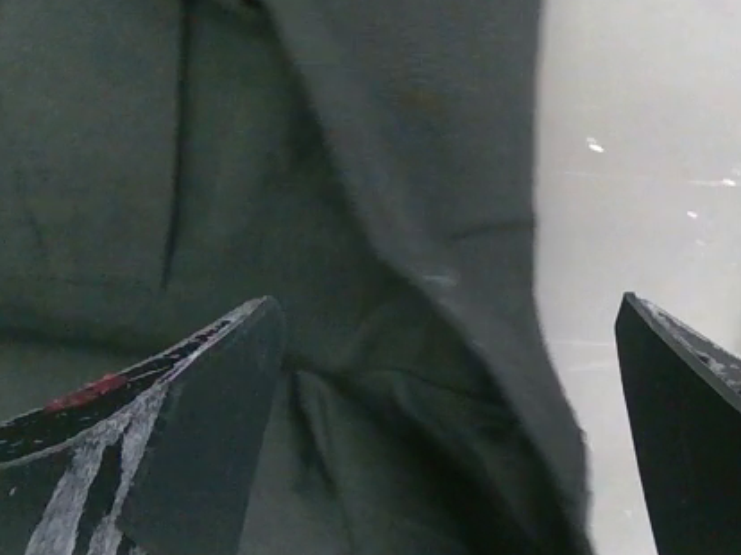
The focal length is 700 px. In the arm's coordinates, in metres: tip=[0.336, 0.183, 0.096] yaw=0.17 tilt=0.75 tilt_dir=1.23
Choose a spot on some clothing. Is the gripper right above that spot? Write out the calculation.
Clothing: pixel (72, 63)
Going straight down, the gripper lands at: (347, 241)
Gap right in the image: about -0.070 m
Gap up in the image: about 0.053 m
Image right, in the arm's axes = (cos(yaw), sin(yaw)) = (cos(0.17), sin(0.17)) = (0.986, 0.169)
Image up, in the arm's axes = (-sin(yaw), cos(yaw)) = (-0.169, 0.986)
Move = gap right * image right + gap up * image up = -0.070 * (0.986, 0.169) + 0.053 * (-0.169, 0.986) = (-0.078, 0.040) m
Target = tip + move = (0.336, 0.183) + (-0.078, 0.040) = (0.258, 0.223) m
Length of the move = sqrt((-0.078)^2 + 0.040^2) = 0.088 m
Lined up (within 0.02 m)? 0.088 >= 0.02, so no
